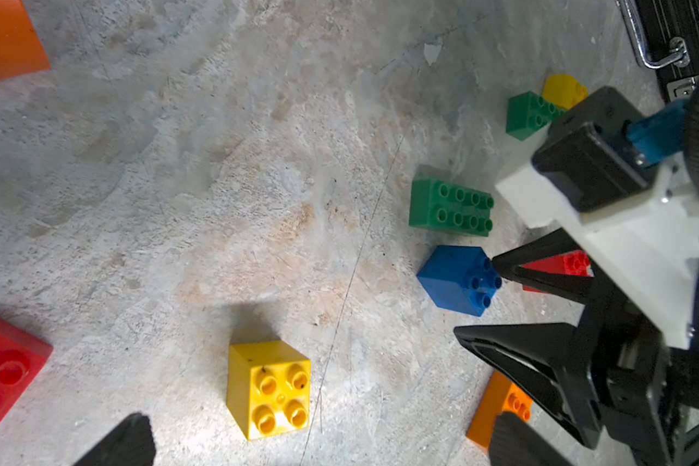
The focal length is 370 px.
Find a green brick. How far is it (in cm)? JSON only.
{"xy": [448, 207], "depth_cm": 26.2}
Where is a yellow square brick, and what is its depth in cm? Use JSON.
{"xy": [267, 391], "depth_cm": 17.0}
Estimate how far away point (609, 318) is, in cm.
16.4
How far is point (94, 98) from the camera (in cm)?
17.6
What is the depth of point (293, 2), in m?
0.227
